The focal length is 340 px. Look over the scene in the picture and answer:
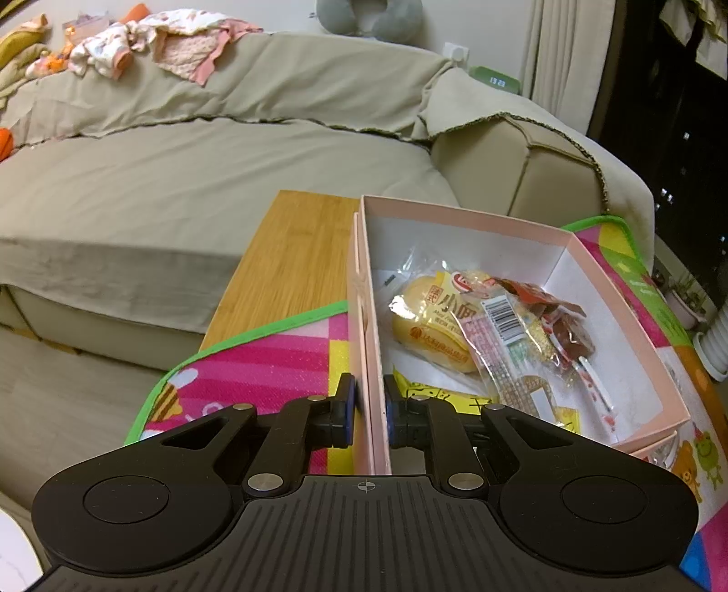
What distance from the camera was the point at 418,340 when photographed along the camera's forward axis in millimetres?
203

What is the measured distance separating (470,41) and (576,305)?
1.111 meters

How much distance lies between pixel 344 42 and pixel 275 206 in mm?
713

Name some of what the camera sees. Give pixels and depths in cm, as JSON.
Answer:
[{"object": "pink cardboard box", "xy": [468, 218], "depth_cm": 24.3}, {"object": "table", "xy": [291, 254], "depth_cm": 29.5}, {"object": "wrapped yellow bun", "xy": [427, 328], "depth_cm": 19.9}, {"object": "beige sofa", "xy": [181, 181], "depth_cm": 51.0}, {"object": "barcode", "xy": [503, 317], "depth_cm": 19.2}]

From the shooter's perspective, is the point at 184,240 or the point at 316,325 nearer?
the point at 316,325

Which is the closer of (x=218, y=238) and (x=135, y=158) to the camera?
(x=218, y=238)

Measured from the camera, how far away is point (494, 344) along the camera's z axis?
18.2cm

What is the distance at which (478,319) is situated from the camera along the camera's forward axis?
190mm

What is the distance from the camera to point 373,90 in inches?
31.73

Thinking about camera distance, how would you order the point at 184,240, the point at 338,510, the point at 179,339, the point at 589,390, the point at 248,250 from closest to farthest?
the point at 338,510
the point at 589,390
the point at 248,250
the point at 184,240
the point at 179,339

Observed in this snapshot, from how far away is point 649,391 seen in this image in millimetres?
153

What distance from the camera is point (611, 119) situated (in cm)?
58.2

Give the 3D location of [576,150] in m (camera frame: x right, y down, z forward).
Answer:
(0.280, -0.198, 0.358)

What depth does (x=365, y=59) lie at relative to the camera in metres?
0.764

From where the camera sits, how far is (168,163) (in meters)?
0.555

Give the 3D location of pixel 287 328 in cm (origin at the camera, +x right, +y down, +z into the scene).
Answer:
(-5.2, 1.9, 22.2)

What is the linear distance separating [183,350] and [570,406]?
598 mm

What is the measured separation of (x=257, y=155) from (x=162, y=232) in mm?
268
